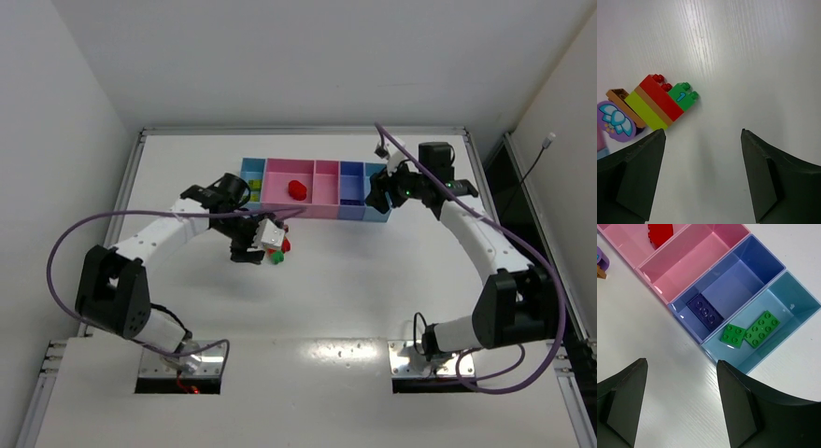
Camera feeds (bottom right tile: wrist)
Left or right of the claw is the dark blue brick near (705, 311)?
right
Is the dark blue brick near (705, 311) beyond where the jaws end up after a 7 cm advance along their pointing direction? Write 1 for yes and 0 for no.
1
